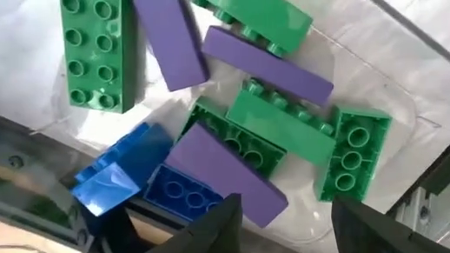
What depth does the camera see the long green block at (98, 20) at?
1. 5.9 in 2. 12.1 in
1. 5.9 in
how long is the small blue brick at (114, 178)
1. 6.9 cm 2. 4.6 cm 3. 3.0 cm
1. 6.9 cm
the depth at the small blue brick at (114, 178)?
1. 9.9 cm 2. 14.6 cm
2. 14.6 cm
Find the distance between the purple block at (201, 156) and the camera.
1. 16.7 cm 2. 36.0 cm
1. 16.7 cm
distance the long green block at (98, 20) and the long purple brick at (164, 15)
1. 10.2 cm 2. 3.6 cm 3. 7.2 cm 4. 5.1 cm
2. 3.6 cm
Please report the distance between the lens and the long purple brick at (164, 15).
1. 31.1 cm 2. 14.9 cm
2. 14.9 cm
